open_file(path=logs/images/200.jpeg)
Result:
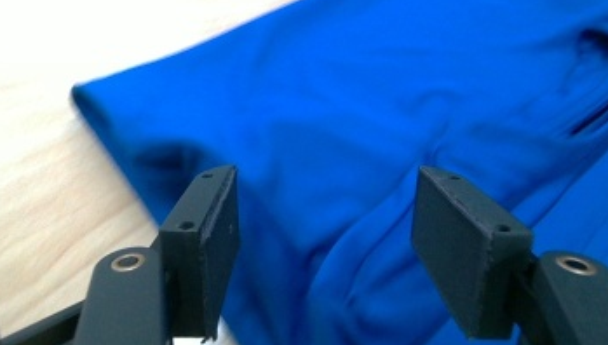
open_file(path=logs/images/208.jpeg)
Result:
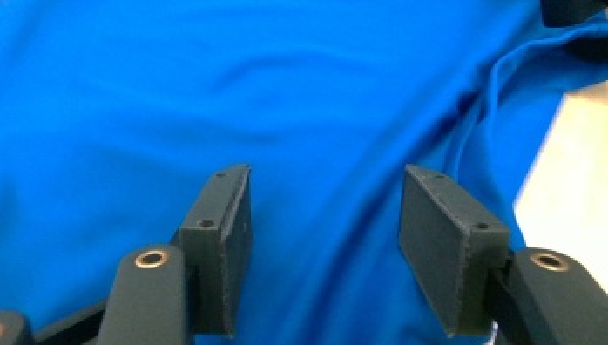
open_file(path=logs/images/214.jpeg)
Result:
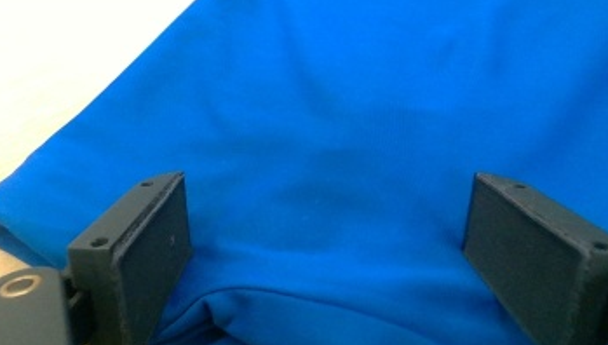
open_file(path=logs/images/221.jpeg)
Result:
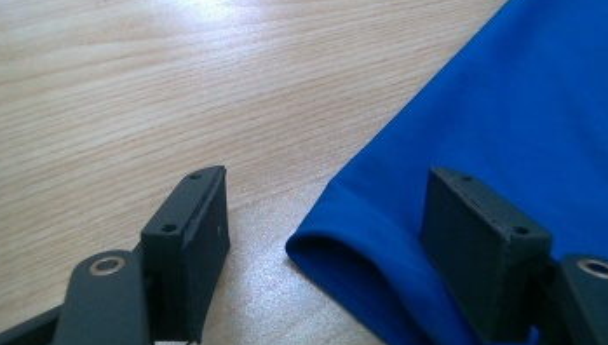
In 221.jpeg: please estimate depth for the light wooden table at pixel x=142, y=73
It's roughly 5.5 inches from the lens.
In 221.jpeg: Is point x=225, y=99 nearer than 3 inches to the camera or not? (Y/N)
N
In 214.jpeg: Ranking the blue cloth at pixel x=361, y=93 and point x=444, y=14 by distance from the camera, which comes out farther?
Looks like point x=444, y=14.
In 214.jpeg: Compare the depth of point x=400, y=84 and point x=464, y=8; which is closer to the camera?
Closer: point x=400, y=84
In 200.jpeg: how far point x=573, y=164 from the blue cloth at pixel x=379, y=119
approx 3.5 inches
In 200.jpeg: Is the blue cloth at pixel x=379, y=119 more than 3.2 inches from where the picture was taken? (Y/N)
Y
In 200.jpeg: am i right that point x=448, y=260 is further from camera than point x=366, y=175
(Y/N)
N
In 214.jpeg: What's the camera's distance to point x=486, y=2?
Depth: 6.1 inches.
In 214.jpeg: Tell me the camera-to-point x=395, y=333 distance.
Depth: 3.2 inches.
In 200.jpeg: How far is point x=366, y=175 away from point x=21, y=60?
It's about 7.2 inches.
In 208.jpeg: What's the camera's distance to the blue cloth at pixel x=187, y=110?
It's roughly 5.4 inches from the lens.
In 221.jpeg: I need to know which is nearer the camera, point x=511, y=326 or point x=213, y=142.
Point x=511, y=326 is nearer the lens.
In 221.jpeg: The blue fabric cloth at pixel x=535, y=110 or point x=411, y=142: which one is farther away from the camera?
The blue fabric cloth at pixel x=535, y=110 is further away.
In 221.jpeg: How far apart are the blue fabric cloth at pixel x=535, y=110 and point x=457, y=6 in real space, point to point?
Close to 2.5 inches.
